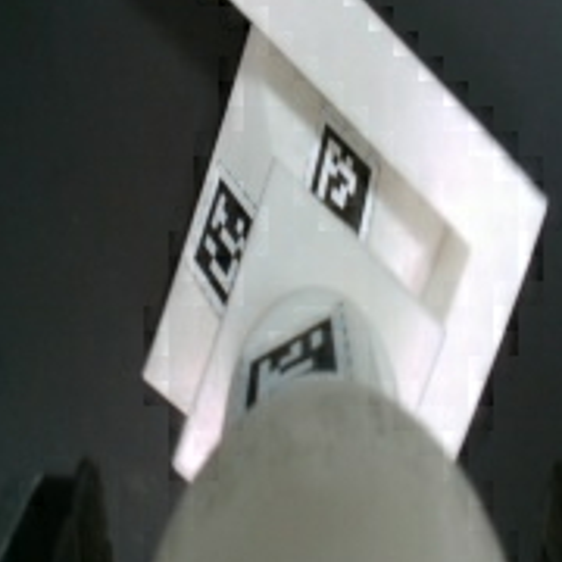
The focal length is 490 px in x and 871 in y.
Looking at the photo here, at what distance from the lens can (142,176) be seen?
0.188 metres

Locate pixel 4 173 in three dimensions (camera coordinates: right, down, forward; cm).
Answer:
(-10.2, -2.3, 18.6)

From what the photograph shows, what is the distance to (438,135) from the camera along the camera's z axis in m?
0.160

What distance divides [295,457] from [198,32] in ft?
0.440

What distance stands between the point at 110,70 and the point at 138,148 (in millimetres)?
18

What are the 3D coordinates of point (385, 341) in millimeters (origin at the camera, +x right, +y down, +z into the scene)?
(29, 9, 135)

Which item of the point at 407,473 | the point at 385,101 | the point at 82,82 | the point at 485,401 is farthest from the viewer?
the point at 485,401

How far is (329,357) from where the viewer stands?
10.3 cm

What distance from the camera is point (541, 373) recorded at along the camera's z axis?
20.7 centimetres

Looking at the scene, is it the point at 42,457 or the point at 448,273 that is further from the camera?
the point at 42,457

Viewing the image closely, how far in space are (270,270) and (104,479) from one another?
112 millimetres

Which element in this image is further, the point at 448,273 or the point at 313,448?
the point at 448,273

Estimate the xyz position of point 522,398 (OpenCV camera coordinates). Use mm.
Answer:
(103, 28, 208)

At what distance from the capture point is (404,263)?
183 millimetres

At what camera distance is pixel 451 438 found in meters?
0.176

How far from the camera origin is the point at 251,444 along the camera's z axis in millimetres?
72

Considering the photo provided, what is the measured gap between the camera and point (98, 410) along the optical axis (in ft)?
0.660

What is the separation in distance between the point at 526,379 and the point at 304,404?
166 millimetres

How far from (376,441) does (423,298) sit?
12.1 cm

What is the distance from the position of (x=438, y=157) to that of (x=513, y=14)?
0.183ft

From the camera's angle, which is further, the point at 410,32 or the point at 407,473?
the point at 410,32

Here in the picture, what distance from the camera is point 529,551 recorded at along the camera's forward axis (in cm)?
21.9

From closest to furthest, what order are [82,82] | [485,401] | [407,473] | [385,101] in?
[407,473] → [385,101] → [82,82] → [485,401]
